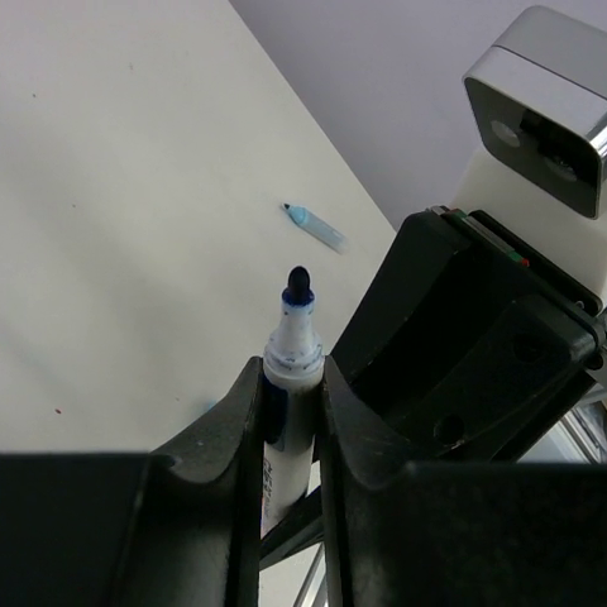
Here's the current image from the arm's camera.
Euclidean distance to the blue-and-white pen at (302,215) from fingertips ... 42.4 cm
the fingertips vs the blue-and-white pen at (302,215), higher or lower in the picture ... lower
